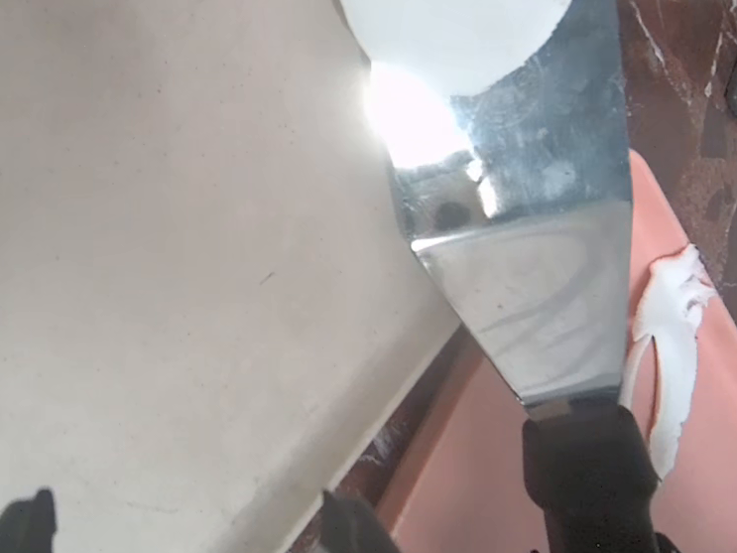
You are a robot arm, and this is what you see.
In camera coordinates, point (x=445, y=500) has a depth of 26 cm.
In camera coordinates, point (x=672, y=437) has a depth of 35 cm.
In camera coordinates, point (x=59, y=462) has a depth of 15 cm.
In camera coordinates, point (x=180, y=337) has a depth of 17 cm.
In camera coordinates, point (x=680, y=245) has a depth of 32 cm.
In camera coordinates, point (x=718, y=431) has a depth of 40 cm.
